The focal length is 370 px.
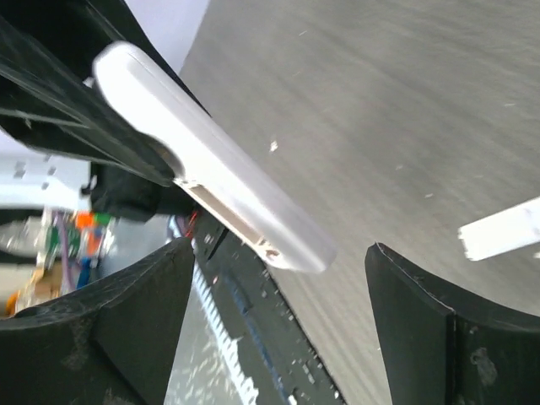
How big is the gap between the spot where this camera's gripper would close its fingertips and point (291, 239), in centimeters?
1.7

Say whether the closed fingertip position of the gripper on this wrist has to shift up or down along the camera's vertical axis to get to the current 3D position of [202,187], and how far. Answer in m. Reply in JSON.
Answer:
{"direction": "up", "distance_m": 0.024}

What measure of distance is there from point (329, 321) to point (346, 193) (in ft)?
0.379

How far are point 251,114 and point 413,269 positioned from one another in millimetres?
380

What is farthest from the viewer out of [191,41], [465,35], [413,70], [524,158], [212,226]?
[191,41]

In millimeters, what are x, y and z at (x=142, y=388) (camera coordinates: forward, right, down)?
(97, -34, 49)

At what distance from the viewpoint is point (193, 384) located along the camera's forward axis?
1.608 feet

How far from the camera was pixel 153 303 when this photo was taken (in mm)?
105

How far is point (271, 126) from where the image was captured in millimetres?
422

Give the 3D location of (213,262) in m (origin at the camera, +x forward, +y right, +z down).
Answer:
(0.484, -0.074, 0.079)

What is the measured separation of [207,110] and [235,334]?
0.320 meters

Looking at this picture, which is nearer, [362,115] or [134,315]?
[134,315]

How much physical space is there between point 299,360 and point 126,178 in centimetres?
27.8

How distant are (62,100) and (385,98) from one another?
0.810ft

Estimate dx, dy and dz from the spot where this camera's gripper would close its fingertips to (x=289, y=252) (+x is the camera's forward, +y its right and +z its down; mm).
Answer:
(20, 6, 6)

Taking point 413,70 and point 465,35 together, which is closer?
point 465,35

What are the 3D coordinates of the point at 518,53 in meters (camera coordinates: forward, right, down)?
(0.225, 0.160, -0.096)

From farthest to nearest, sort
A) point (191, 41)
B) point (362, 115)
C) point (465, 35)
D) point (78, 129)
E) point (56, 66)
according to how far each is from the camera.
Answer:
point (191, 41) → point (362, 115) → point (465, 35) → point (78, 129) → point (56, 66)

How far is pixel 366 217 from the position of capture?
0.305 m

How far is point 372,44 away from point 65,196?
357mm

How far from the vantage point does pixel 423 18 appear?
0.282m

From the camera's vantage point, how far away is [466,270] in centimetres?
23.7

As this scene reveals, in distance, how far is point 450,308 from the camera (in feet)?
0.248

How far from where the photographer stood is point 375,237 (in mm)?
295

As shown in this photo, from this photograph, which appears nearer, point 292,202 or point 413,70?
point 292,202

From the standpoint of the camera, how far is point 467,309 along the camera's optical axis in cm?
7.4

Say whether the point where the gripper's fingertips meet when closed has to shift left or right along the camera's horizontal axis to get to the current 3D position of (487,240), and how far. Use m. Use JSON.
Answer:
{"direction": "right", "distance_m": 0.136}
